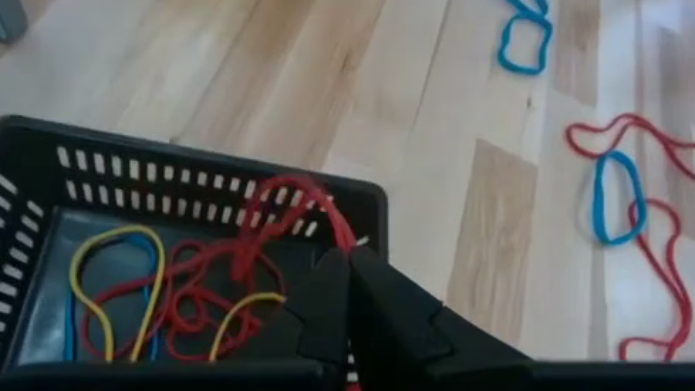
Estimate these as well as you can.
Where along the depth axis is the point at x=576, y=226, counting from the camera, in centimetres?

About 30.5 centimetres.

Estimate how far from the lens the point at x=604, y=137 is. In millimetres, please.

About 348 millimetres.

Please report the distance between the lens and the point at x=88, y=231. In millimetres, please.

About 200 millimetres.

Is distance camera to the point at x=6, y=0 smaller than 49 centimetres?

Yep.

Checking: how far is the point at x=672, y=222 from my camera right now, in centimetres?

About 33.6 centimetres.

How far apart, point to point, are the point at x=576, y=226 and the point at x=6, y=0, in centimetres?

About 34.3 centimetres.

